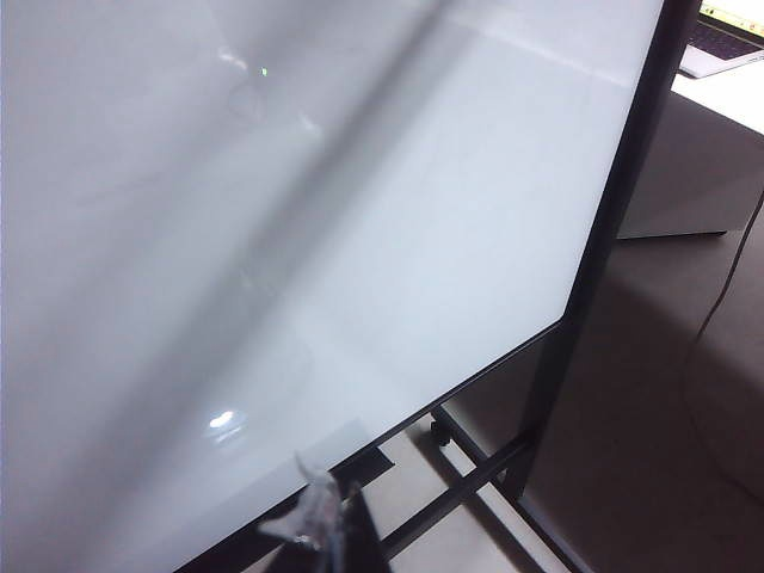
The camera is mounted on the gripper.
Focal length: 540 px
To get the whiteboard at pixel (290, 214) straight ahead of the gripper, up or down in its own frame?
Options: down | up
down

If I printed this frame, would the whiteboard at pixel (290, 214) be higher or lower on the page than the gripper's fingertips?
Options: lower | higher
higher

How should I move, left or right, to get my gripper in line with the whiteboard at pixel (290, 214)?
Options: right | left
left

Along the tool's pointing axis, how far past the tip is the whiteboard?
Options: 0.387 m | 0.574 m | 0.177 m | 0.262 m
0.262 m

